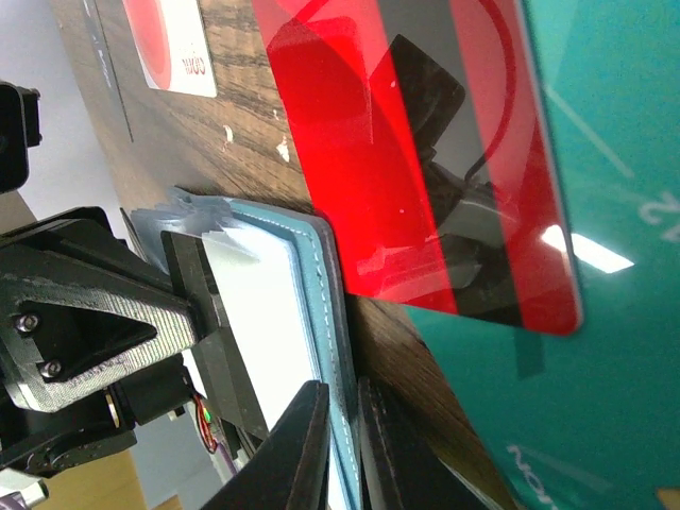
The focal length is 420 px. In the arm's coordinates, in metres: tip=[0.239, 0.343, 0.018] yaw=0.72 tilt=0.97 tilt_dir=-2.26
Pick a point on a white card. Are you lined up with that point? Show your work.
White card: at (168, 32)
Where the gripper would land if lowered vertically: (349, 401)
Gap right in the picture: about -0.101 m
Gap up in the picture: about 0.070 m
Picture right, in the arm's axes = (cos(yaw), sin(yaw)) = (cos(0.72), sin(0.72)) = (0.752, 0.659)
Picture up, in the arm's axes = (-sin(yaw), cos(yaw)) = (-0.659, 0.752)
Move = gap right * picture right + gap up * picture up = -0.101 * (0.752, 0.659) + 0.070 * (-0.659, 0.752) = (-0.122, -0.014) m
New position = tip + move = (0.239, 0.343) + (-0.122, -0.014) = (0.117, 0.329) m
Distance to move = sqrt((-0.122)^2 + (-0.014)^2) = 0.123 m
Lined up (within 0.02 m)? 0.123 >= 0.02, so no
